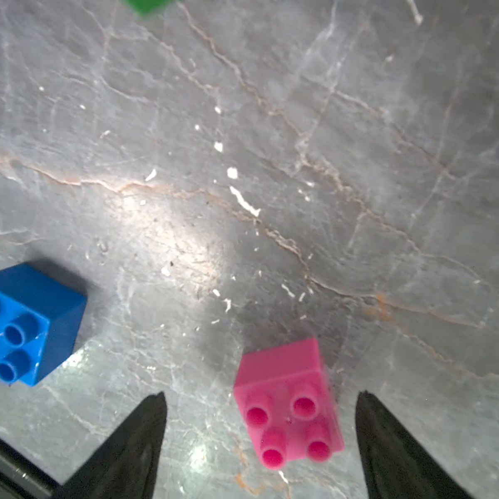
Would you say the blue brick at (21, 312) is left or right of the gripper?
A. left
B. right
A
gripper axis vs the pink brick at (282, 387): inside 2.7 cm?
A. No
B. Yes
B
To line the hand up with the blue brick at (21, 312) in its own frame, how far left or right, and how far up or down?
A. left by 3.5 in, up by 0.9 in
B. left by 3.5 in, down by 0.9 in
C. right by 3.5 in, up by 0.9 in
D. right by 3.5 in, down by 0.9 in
A
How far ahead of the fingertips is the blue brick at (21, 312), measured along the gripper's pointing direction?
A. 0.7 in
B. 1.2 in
A
